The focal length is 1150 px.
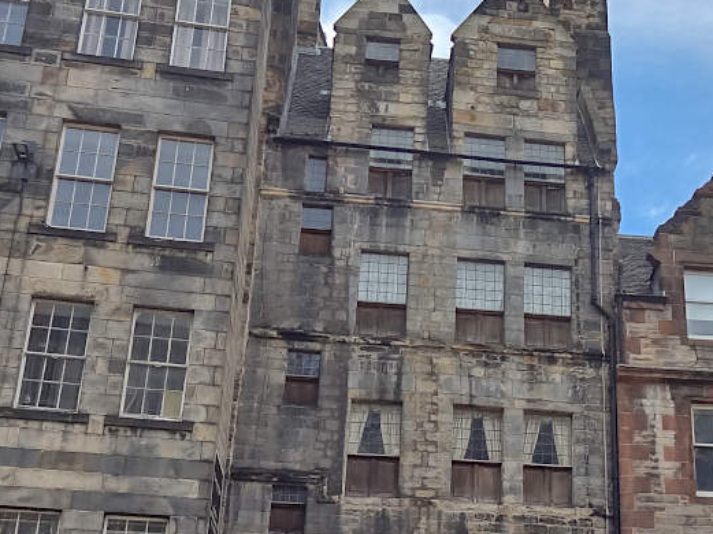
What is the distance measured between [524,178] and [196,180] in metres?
7.68

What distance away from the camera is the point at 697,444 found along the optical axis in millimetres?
24166

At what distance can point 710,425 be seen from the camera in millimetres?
24412

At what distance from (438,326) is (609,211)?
5121mm

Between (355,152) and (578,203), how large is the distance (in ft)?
17.5

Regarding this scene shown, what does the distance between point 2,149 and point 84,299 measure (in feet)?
12.0

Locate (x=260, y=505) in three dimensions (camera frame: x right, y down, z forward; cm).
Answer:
(-190, 481, 2336)

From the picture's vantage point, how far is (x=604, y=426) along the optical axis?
24391 millimetres

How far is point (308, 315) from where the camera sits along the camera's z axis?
2531 centimetres

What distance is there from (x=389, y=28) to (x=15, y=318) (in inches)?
452

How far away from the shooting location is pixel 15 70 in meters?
25.2

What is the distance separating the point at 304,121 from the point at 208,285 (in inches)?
247

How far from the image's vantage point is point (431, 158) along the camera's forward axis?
27.2 meters

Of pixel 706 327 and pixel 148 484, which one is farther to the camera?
pixel 706 327

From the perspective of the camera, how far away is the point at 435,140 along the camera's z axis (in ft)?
91.1

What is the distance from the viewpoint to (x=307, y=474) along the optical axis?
23613 millimetres

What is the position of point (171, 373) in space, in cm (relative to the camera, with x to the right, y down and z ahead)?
(-347, 205, 2260)

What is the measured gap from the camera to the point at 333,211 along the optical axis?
1045 inches

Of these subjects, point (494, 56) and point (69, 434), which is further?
point (494, 56)

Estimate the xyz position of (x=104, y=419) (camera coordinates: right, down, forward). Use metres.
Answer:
(-4.58, 2.84, 21.95)
